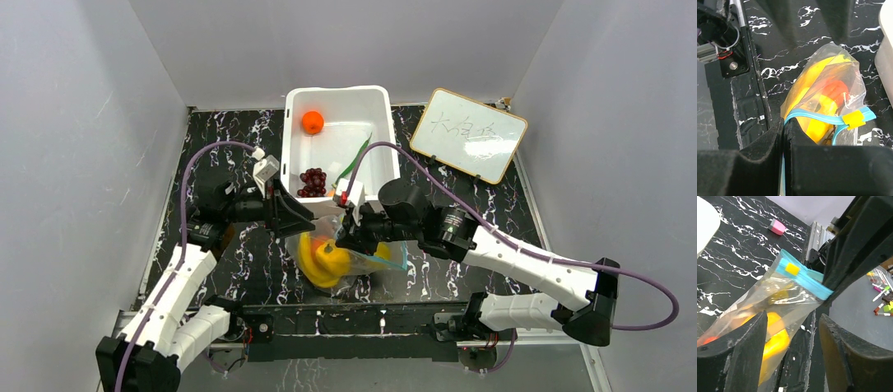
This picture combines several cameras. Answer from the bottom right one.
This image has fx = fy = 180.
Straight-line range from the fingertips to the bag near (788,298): 0.045m.
